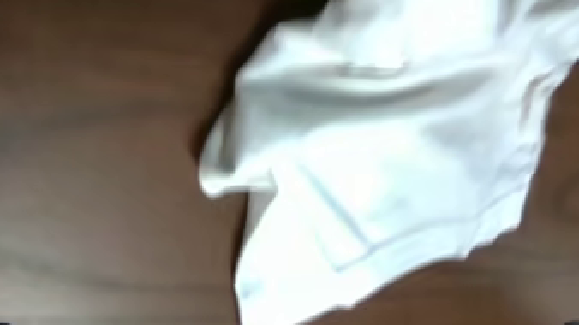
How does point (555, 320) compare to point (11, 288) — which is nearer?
point (11, 288)

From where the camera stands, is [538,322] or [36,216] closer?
[36,216]

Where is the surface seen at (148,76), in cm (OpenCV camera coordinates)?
(-4.8, -2.9, 18.7)

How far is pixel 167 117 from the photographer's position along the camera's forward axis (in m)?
0.194

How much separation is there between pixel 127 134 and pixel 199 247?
5.2 centimetres

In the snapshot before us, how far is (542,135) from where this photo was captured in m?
0.297

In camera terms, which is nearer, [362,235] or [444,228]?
[362,235]

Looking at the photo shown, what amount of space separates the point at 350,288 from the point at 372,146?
0.215 feet

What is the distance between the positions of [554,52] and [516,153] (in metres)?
0.054

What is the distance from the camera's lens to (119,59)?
181mm

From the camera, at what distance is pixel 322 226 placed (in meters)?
0.232

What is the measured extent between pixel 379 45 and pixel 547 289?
0.210m

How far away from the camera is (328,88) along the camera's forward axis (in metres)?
0.212

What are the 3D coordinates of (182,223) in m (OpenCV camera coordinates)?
(-0.040, 0.022, 0.206)

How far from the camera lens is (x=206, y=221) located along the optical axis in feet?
0.692

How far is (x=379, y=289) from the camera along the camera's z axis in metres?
0.264

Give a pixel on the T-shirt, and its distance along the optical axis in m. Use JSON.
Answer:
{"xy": [403, 139], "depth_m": 0.246}

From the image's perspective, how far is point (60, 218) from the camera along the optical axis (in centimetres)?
18.4
